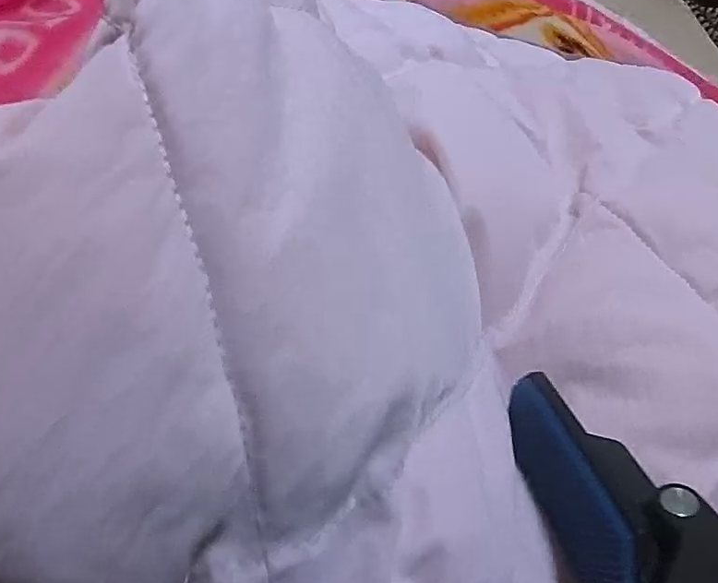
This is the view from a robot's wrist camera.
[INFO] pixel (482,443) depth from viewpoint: 0.090 m
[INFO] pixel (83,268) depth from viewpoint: 0.062 m
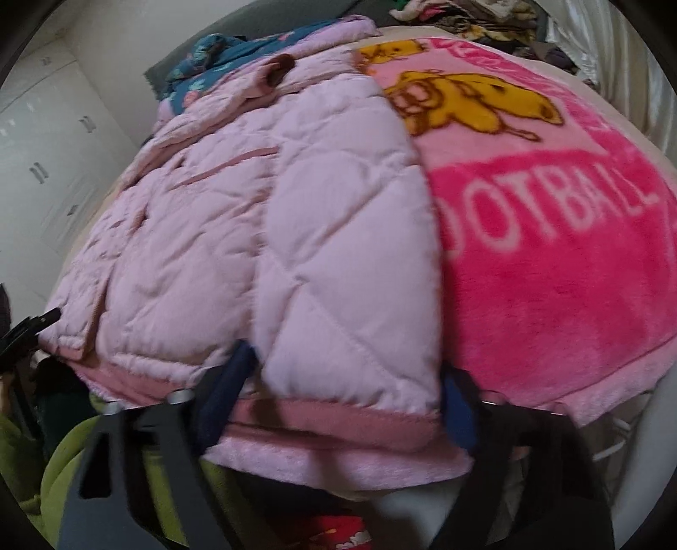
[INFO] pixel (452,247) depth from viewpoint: 0.124 m
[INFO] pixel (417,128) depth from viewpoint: 0.180 m
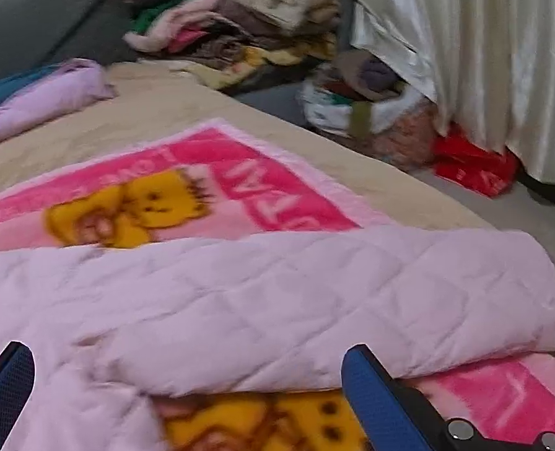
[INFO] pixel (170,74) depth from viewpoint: 1.237 m
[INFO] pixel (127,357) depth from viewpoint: 0.226 m
